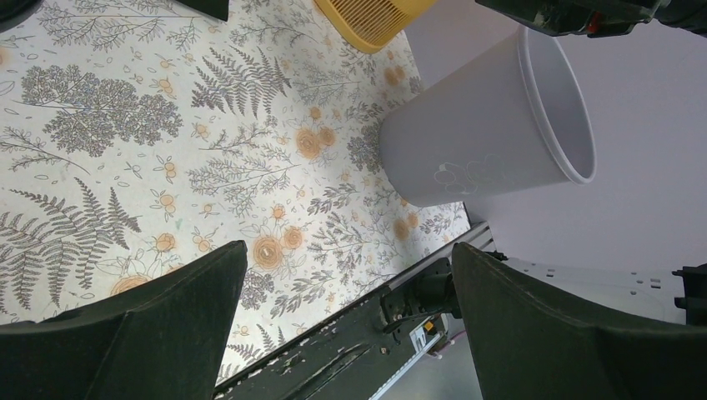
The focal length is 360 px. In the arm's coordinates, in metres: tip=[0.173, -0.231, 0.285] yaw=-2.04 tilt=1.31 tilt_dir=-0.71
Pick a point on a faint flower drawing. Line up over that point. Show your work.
Faint flower drawing: at (467, 175)
Spot straight below the gripper: (158, 296)
Gap right in the picture ≈ 0.350 m
Gap up in the picture ≈ 0.188 m
Picture right, in the arm's axes = (cos(yaw), sin(yaw)) = (cos(-2.04), sin(-2.04)) = (-0.452, -0.892)
Picture up, in the arm's axes = (-sin(yaw), cos(yaw)) = (0.892, -0.452)
Move = gap right × picture right + gap up × picture up = 0.350 × (-0.452, -0.892) + 0.188 × (0.892, -0.452) = (0.009, -0.397) m
Target = tip + move = (0.173, -0.231) + (0.009, -0.397) = (0.182, -0.628) m
Length of the move = √(0.009² + (-0.397)²) = 0.397 m
Lined up to begin with (within 0.02 m)? 0.397 ≥ 0.02, so no
